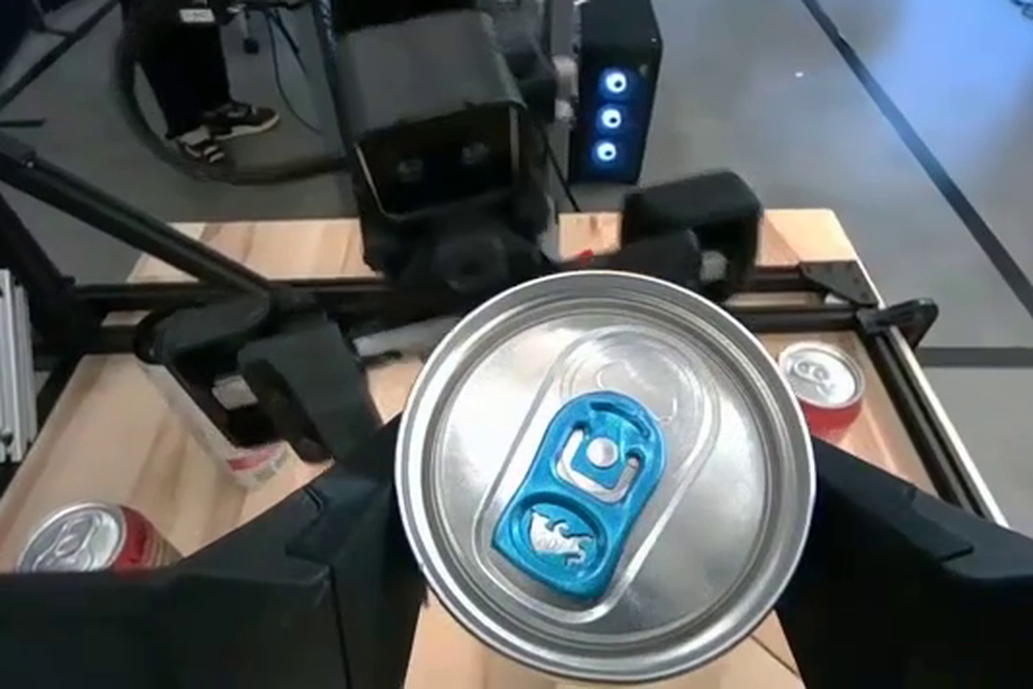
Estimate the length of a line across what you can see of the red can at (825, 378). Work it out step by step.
Real size ≈ 6.0 cm
Edges: (807, 342), (848, 425)
Apparent size = √((848 − 807)² + (425 − 342)²) = 93 px
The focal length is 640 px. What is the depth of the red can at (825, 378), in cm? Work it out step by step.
Distance = focal length × real size ÷ apparent size = 640 × 6.0 ÷ 93 = 41.3 cm
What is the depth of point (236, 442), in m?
0.214
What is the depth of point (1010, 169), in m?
2.323
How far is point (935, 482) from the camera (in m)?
0.492
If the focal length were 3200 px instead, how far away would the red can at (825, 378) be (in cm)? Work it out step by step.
Distance = focal length × real size ÷ apparent size = 3200 × 6.0 ÷ 93 = 206.5 cm
